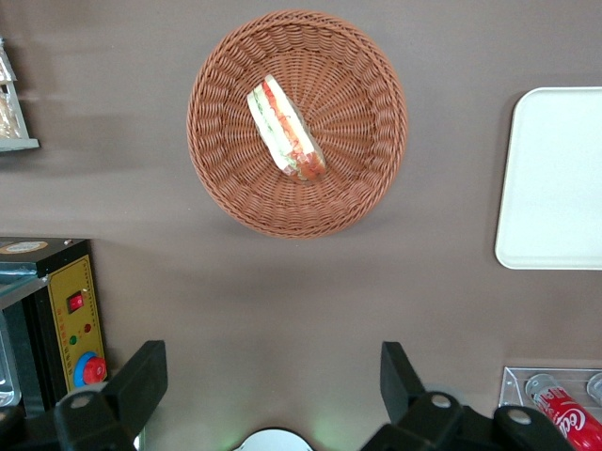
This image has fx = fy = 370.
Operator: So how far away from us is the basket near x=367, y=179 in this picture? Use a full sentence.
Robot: Relative to the camera, the basket near x=367, y=179 sits at a depth of 51.9 cm.
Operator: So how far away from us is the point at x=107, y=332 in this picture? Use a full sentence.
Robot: Relative to the camera, the point at x=107, y=332 sits at a depth of 63.8 cm.
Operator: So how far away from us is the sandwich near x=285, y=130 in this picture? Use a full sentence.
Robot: Relative to the camera, the sandwich near x=285, y=130 sits at a depth of 43.5 cm.
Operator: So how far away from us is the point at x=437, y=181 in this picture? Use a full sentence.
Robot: Relative to the camera, the point at x=437, y=181 sits at a depth of 54.3 cm.
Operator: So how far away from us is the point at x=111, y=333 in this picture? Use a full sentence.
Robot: Relative to the camera, the point at x=111, y=333 sits at a depth of 63.8 cm.
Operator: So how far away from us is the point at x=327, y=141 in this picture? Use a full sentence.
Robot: Relative to the camera, the point at x=327, y=141 sits at a depth of 52.3 cm.
